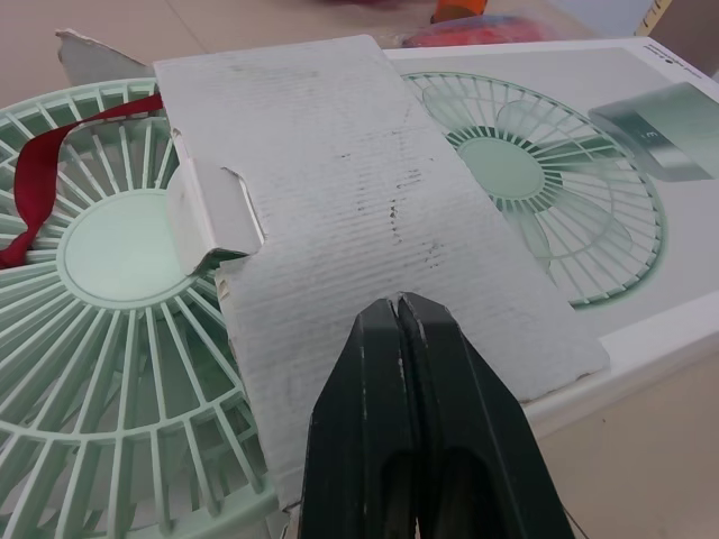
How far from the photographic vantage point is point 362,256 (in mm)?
113

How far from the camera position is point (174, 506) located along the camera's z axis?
0.301 ft

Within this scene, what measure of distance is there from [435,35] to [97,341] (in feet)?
1.10

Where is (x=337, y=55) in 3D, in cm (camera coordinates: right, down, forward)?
(-0.9, -7.8, 16.2)

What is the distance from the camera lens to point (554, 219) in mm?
147

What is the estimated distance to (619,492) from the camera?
16.6 centimetres

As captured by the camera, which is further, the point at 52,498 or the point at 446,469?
the point at 52,498

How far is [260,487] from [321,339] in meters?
0.03

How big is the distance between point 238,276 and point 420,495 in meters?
0.06

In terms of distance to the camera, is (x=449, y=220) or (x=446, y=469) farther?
(x=449, y=220)

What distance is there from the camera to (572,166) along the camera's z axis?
0.17 metres

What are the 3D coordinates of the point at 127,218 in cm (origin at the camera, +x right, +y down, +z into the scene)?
(-6.6, -1.4, 12.4)

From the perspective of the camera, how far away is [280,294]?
103 mm

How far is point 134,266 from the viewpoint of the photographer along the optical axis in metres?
0.12

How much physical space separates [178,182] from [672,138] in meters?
0.20

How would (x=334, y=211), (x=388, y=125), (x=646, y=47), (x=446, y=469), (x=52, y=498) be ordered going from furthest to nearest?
(x=646, y=47), (x=388, y=125), (x=334, y=211), (x=52, y=498), (x=446, y=469)

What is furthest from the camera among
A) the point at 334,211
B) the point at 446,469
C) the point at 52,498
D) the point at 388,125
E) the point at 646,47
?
the point at 646,47

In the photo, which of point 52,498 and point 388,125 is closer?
point 52,498

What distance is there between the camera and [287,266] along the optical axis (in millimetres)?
107

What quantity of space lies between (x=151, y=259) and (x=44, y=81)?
223 mm

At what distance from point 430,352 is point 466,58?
0.17m

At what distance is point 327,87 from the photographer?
15.2cm

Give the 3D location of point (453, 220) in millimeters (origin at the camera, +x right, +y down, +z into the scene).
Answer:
(26, -13, 124)
